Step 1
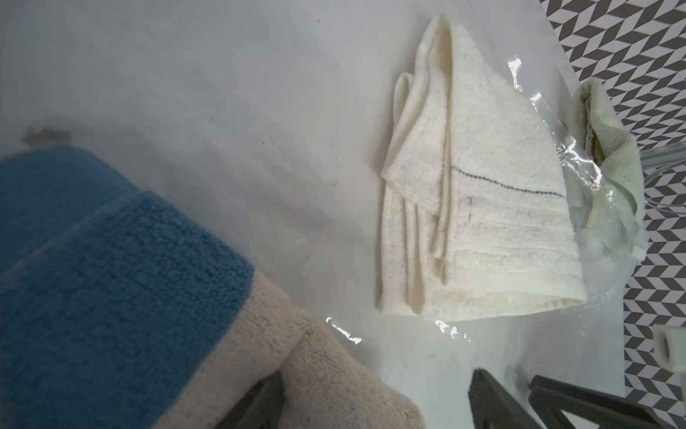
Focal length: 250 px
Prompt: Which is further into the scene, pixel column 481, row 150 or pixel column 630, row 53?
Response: Pixel column 630, row 53.

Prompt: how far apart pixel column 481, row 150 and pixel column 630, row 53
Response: 453 mm.

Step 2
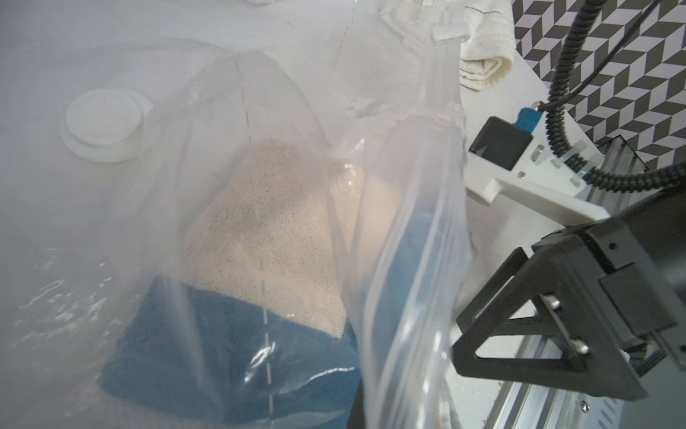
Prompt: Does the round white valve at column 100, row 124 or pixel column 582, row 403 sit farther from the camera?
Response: Pixel column 582, row 403.

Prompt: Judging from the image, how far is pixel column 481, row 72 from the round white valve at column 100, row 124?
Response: 393 mm.

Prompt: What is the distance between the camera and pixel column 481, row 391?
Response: 206 mm.

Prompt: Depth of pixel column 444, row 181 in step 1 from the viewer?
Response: 161 mm.

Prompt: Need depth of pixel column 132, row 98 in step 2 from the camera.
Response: 191 mm.

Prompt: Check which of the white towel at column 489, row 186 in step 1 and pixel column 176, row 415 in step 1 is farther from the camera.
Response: The white towel at column 489, row 186 in step 1.

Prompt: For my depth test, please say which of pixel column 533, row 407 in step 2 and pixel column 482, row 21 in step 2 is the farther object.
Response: Pixel column 482, row 21 in step 2.

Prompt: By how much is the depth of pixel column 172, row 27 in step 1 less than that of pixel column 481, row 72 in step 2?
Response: 221 mm.

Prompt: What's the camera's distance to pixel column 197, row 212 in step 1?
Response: 105 mm.

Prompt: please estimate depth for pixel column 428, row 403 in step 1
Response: 166 mm.

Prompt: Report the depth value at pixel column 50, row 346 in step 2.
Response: 135 mm.

